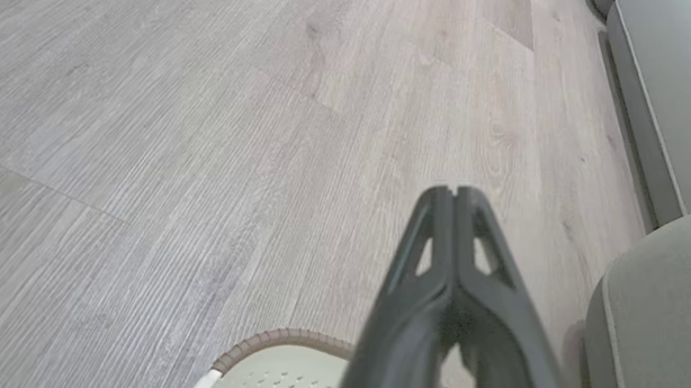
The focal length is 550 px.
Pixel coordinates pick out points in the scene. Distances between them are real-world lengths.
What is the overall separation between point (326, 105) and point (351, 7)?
294mm

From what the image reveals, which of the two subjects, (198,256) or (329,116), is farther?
(329,116)

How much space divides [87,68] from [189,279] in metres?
0.287

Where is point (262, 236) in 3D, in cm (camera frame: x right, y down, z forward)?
(-9.0, 4.6, 66.5)

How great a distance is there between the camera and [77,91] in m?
0.672

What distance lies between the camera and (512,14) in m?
1.407

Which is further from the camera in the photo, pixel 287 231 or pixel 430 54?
pixel 430 54

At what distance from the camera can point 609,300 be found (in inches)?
26.81

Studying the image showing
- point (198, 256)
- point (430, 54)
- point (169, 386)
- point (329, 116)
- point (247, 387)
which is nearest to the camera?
point (247, 387)

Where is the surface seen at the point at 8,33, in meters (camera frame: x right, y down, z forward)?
(-0.370, -0.181, 0.678)

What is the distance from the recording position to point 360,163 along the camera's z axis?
2.631 ft

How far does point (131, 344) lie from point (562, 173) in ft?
2.643

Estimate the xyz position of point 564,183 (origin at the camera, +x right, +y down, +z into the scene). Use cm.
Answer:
(42.3, -1.7, 102.9)

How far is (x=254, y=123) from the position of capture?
2.494 ft

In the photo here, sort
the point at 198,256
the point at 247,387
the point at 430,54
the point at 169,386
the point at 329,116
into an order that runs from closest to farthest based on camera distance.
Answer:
the point at 247,387, the point at 169,386, the point at 198,256, the point at 329,116, the point at 430,54

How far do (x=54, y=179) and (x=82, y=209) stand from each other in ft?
0.139

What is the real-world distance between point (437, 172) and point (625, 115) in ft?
2.658

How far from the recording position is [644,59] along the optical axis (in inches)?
51.19

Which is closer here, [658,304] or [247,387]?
[247,387]

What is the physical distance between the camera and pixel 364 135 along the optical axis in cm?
83.8

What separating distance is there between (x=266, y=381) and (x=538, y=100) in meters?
0.933

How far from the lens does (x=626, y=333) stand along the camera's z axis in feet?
2.064

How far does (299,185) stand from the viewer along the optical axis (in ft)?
2.399
